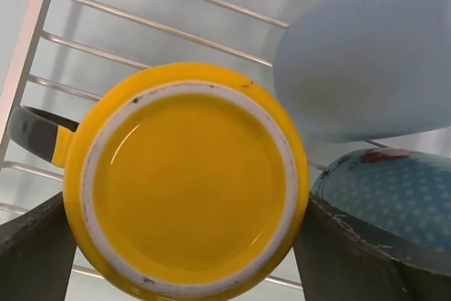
Query: Would it be wrong to deny that the yellow mug at column 185, row 175 is to the right of the blue mug at column 416, row 195, from the camera's perspective?
A: yes B: no
Result: B
Query: If the robot grabbed the blue mug at column 416, row 195 when it meant to grab the yellow mug at column 185, row 175, did it err to the right or left?
A: right B: left
Result: A
Query: If one sentence says the dish rack at column 125, row 2 is not left of centre and another says the dish rack at column 125, row 2 is not right of centre, which sentence is wrong, the second or the first?
A: the second B: the first
Result: B
